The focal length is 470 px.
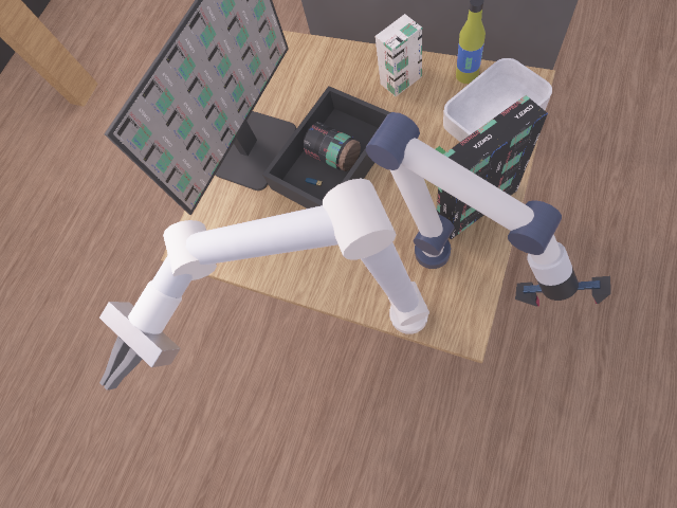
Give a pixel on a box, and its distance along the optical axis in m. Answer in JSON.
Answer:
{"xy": [494, 157], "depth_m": 0.847}

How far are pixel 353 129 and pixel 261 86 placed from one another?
0.26 m

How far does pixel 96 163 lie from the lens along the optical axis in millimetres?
2276

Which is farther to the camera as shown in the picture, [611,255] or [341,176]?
[611,255]

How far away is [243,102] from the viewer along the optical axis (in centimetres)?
113.9

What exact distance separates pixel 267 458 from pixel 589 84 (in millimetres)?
1997

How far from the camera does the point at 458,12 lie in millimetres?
1404

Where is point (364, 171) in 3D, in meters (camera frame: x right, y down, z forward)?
(0.065, -0.206, 1.168)

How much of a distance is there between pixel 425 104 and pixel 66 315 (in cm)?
173.0

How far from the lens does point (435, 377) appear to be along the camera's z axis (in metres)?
1.67

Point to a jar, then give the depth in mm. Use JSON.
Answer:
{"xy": [331, 146], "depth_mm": 1136}

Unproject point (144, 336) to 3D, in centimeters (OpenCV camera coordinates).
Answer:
(-28.7, 12.1, 68.9)

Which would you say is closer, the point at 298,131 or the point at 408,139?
the point at 408,139

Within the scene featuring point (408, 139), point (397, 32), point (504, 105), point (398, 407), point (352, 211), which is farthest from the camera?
point (398, 407)

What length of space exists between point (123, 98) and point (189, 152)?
1.69m

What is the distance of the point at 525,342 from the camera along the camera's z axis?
1.66 meters

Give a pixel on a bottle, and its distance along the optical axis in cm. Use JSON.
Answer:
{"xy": [471, 44], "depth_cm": 111.6}

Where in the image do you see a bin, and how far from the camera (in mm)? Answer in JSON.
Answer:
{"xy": [493, 96], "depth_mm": 1208}

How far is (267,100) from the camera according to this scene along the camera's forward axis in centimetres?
133.1

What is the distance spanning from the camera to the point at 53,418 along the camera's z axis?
1846 mm

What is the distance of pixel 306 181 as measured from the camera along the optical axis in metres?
1.20
